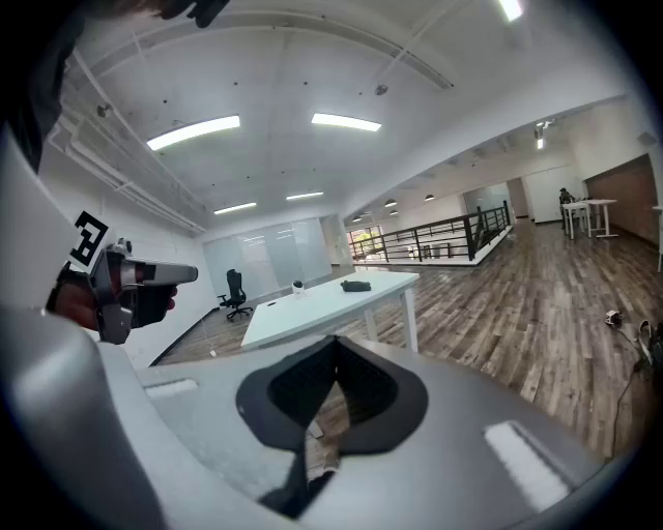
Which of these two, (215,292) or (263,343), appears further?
(215,292)

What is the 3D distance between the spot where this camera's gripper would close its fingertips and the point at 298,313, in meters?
0.635

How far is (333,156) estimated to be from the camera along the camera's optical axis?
12.783 ft

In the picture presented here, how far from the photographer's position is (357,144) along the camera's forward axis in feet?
11.665

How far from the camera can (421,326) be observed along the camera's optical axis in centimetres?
132.6

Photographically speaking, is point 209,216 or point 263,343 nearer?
point 263,343

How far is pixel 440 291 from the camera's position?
1.877 metres

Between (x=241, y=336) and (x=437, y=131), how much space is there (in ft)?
15.908

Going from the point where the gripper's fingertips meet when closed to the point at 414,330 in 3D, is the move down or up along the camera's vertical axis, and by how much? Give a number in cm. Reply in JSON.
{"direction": "down", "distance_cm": 32.4}

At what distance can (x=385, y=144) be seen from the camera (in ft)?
10.303

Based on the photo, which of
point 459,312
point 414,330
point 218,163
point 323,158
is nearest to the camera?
point 414,330

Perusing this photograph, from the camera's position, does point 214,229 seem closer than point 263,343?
No

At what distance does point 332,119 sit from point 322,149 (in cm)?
213.7

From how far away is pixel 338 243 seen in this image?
6.017 m

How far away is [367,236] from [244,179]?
14.480 feet

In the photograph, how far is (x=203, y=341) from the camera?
2099 mm

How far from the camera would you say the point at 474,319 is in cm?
110.2

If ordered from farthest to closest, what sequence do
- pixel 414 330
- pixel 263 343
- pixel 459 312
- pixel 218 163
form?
pixel 218 163 → pixel 459 312 → pixel 414 330 → pixel 263 343

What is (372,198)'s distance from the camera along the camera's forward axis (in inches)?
165.63

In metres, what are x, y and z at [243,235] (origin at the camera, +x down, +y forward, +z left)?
(-0.863, 4.520, 2.927)

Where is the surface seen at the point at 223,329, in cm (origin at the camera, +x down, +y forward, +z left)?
(129.0, 249.8, 217.0)

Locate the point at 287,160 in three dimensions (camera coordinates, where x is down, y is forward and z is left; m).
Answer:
(-2.617, 3.526, 1.255)

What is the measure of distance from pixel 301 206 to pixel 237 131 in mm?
3272

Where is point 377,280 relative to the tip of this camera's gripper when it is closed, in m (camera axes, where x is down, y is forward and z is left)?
(0.046, 0.769, -0.242)

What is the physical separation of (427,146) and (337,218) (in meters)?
3.951

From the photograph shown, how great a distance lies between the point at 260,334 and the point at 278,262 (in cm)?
470.1

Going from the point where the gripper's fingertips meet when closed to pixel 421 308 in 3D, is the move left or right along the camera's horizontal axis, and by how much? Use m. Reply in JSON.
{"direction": "right", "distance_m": 0.975}
